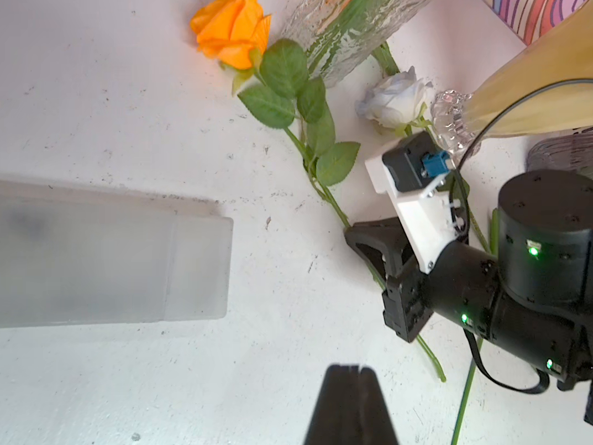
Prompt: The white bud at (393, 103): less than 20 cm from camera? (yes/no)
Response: No.

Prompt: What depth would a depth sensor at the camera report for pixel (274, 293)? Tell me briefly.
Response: About 33.4 cm.

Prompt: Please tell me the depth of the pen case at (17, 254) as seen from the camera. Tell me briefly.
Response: About 24.3 cm.

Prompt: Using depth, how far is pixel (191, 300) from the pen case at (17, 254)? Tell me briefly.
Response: Around 10.2 cm, point to point.

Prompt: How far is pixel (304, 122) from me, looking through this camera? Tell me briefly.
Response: 35.3 cm or so.

